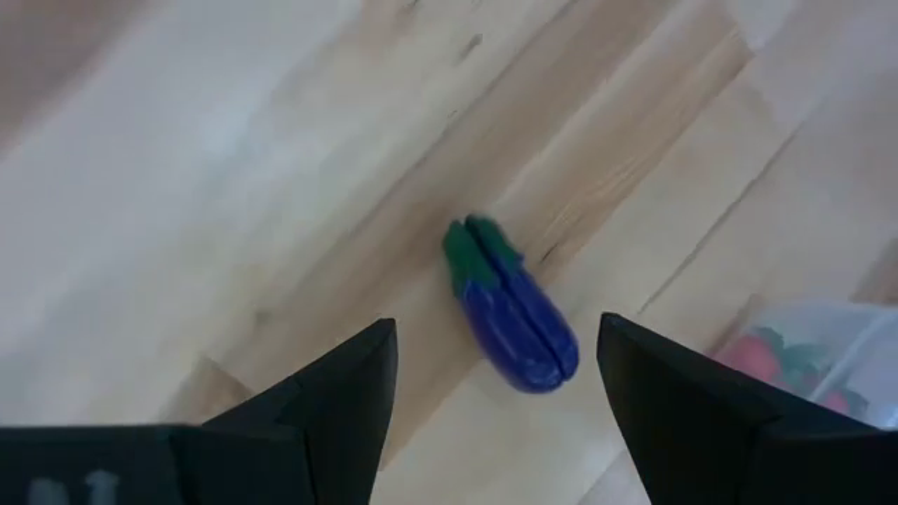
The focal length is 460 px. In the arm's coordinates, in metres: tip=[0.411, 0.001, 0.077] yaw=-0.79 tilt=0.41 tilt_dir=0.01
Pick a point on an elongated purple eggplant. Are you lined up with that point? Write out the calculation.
Elongated purple eggplant: at (519, 355)
Spot straight below the gripper: (422, 293)
Offset right in the picture ≈ 0.031 m
Offset up in the picture ≈ -0.022 m
Picture right, in the arm's axes = (cos(yaw), sin(yaw)) = (cos(-0.79), sin(-0.79)) = (0.704, -0.710)
Picture up, in the arm's axes = (-sin(yaw), cos(yaw)) = (0.710, 0.704)
Move = offset right × picture right + offset up × picture up = 0.031 × (0.704, -0.710) + (-0.022) × (0.710, 0.704) = (0.006, -0.037) m
Target = tip + move = (0.411, 0.001) + (0.006, -0.037) = (0.417, -0.036) m
Length of the move = √(0.006² + (-0.037)²) = 0.037 m
Lined up (within 0.02 m)? 0.037 ≥ 0.02, so no
